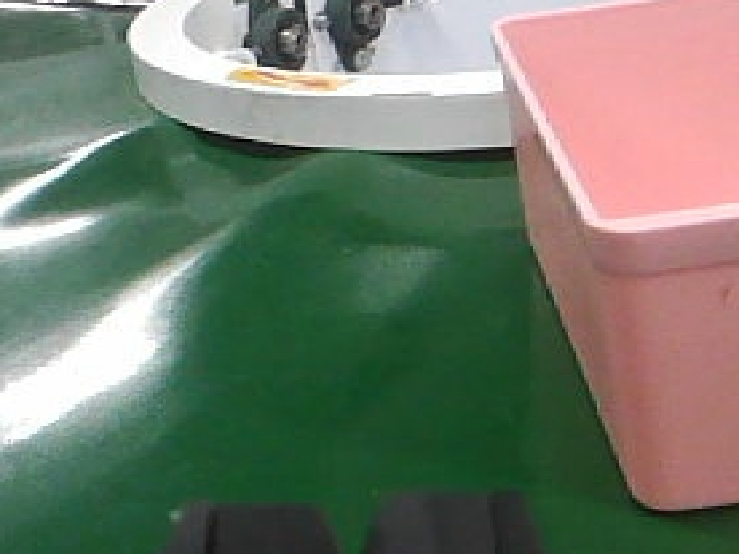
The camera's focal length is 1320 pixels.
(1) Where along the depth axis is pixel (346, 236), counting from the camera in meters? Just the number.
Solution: 0.630
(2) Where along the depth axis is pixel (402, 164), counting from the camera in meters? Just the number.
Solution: 0.712
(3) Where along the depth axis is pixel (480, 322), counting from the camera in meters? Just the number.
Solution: 0.532
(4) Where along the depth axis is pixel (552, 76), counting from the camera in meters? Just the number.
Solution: 0.570
